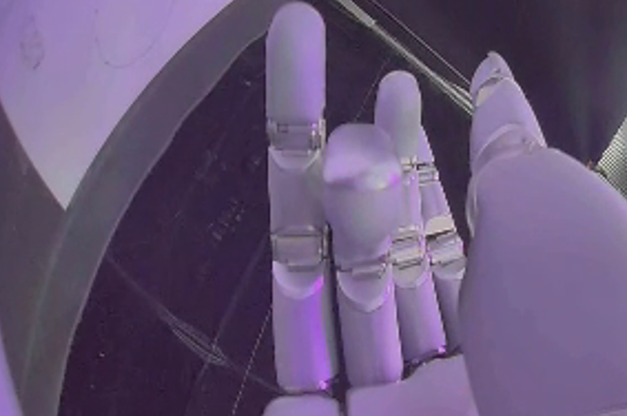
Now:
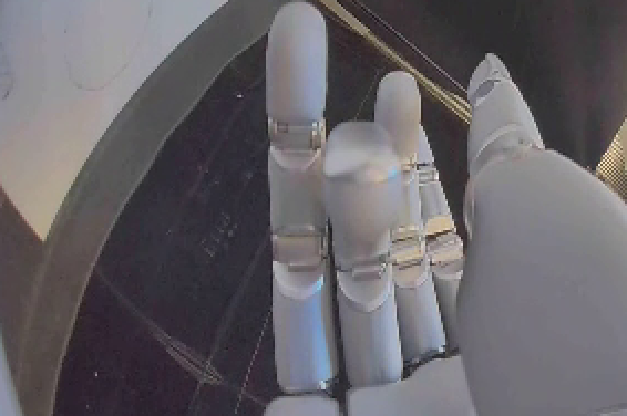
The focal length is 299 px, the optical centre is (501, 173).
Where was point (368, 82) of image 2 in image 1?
[374, 74]
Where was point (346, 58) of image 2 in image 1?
[352, 50]
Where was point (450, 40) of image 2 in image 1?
[455, 33]
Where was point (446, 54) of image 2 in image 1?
[450, 46]
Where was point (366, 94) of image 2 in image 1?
[371, 85]
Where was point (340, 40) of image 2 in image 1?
[346, 32]
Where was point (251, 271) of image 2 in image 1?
[258, 254]
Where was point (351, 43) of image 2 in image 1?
[357, 34]
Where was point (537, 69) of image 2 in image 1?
[541, 63]
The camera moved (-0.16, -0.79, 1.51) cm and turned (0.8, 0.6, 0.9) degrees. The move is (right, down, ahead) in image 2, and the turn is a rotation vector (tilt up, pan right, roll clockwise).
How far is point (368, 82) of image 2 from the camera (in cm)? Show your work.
Same point in image 1: (374, 74)
Lens distortion: too large to triangulate
Depth ≈ 80.4 cm
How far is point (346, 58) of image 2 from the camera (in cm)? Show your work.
Same point in image 1: (352, 50)
Lens distortion: too large to triangulate
Depth ≈ 76.9 cm
